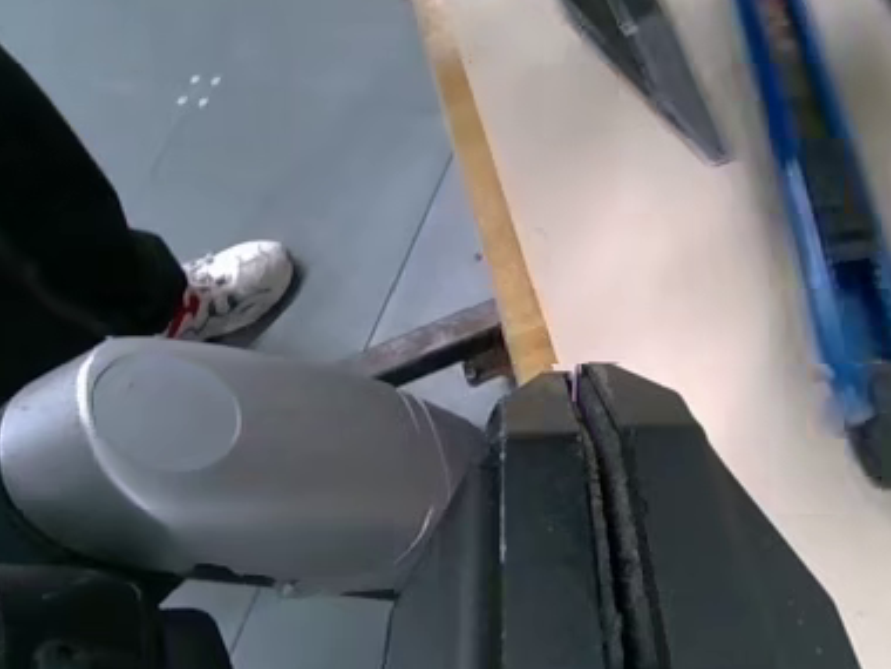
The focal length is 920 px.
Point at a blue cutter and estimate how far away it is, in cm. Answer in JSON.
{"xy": [864, 327], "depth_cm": 14.7}
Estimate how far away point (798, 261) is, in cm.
15.6
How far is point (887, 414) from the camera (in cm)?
13.6
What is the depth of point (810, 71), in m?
0.168
